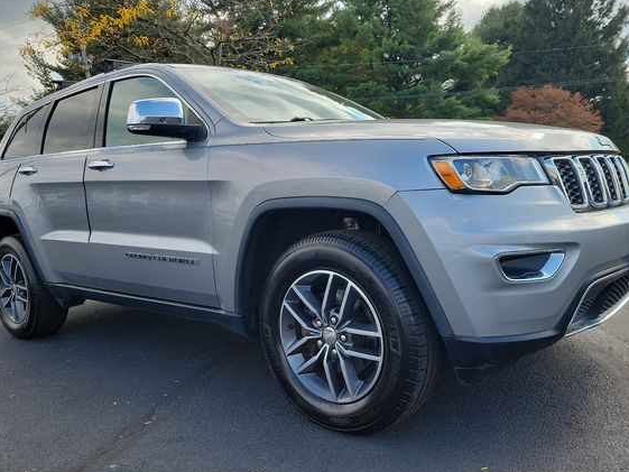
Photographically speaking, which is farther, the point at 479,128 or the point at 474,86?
the point at 474,86

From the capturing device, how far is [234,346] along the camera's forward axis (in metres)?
3.97

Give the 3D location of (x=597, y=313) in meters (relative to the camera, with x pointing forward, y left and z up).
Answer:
(2.48, -1.24, -0.34)

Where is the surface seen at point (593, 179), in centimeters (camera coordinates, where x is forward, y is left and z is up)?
(258, -127, 26)

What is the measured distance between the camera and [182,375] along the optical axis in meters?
3.49

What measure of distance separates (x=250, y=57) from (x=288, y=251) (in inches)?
517

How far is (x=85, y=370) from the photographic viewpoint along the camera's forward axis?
3666mm

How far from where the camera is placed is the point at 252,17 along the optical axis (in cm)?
1501

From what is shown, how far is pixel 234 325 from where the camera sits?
2943 mm

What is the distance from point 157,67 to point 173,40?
35.8ft

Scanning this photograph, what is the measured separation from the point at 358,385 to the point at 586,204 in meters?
1.26

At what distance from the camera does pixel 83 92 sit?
401cm

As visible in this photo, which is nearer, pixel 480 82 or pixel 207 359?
pixel 207 359

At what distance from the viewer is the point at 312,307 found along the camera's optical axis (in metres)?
2.62

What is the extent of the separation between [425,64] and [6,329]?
2810 cm

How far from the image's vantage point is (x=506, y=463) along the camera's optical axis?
89.7 inches

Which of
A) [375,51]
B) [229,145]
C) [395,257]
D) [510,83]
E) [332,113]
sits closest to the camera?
[395,257]

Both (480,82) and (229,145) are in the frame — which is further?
(480,82)

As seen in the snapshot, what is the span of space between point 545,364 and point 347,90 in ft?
90.4

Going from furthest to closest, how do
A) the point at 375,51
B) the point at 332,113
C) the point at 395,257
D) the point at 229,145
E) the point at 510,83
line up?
the point at 510,83
the point at 375,51
the point at 332,113
the point at 229,145
the point at 395,257

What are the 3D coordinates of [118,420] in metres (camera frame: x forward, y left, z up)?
(2.89, 0.99, -0.94)

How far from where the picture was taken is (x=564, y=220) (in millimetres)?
2239

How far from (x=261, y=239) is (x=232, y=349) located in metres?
1.35
